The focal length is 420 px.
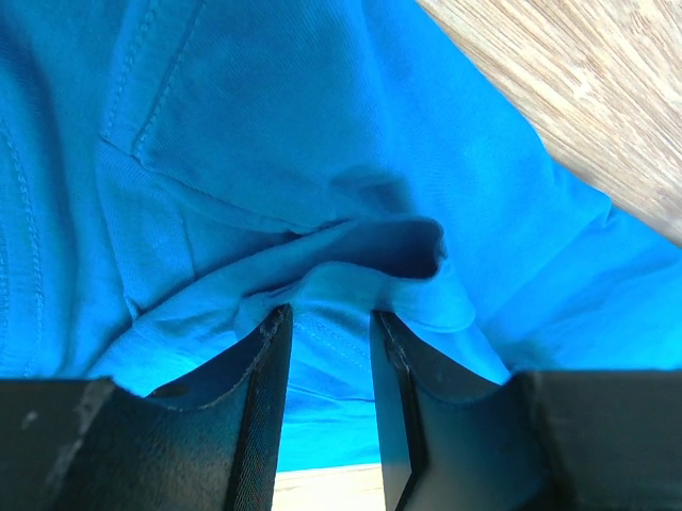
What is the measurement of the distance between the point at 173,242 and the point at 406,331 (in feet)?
0.225

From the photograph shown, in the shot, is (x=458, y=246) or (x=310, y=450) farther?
(x=310, y=450)

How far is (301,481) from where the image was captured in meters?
0.262

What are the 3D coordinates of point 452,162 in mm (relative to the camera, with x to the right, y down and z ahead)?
(34, -30, 131)

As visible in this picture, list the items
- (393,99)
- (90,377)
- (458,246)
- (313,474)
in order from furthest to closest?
(313,474) > (458,246) > (90,377) > (393,99)

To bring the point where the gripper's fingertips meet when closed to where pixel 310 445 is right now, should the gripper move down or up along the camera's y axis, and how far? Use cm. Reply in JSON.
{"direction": "down", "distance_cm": 7.4}

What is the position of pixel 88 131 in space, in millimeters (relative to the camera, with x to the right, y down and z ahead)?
(-55, -28, 91)

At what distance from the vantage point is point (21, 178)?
90mm

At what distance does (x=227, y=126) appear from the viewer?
0.319 ft

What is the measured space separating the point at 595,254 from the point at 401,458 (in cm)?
16.3

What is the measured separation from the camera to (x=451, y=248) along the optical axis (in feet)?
0.515

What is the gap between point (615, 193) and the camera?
0.181 metres

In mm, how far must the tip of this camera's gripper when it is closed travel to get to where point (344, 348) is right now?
22

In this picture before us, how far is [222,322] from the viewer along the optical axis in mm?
138

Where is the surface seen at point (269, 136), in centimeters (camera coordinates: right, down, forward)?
(-1.8, -3.0, 10.2)

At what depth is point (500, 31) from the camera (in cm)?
11.3

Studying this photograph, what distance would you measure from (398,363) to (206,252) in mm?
65

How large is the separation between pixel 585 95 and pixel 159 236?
0.465ft

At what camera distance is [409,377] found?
0.080m

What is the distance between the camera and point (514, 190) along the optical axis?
14.7cm

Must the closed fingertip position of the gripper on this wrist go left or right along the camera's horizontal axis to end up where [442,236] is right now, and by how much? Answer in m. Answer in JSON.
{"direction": "right", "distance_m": 0.035}

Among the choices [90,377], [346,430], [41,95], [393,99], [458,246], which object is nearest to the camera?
[41,95]

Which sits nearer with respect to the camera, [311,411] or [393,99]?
[393,99]

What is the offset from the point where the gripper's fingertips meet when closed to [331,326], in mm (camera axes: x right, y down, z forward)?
(0, 7, 3)

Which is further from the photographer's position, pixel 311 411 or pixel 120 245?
pixel 311 411

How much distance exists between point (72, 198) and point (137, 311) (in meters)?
0.040

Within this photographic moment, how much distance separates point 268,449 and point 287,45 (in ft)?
0.293
